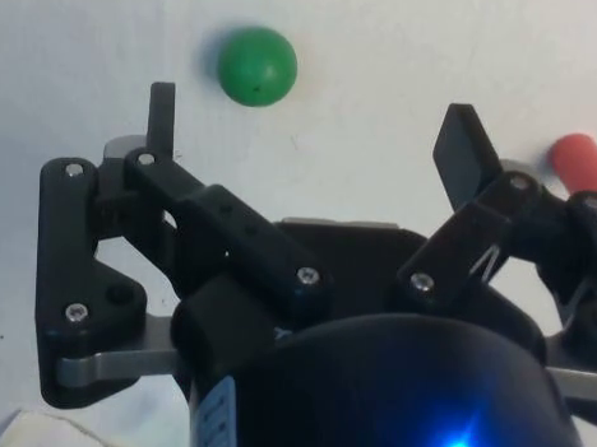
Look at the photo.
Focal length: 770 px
> Depth estimate for the ball near (257, 65), please. Answer in a sentence.
From the viewpoint of this photo, the ball near (257, 65) is 0.410 m away.
> How far should the jaws open to grab the ball near (257, 65)? Answer in a sentence.
The span of the ball near (257, 65) from edge to edge is 0.043 m.
> Camera-to-cylinder near (584, 166) range? Answer in a sentence.
From the viewpoint of this photo, the cylinder near (584, 166) is 0.460 m away.
> Give the 3D distance separating the cylinder near (584, 166) and the ball near (257, 65). Answer in a sentence.
The actual distance between the cylinder near (584, 166) and the ball near (257, 65) is close to 0.207 m.
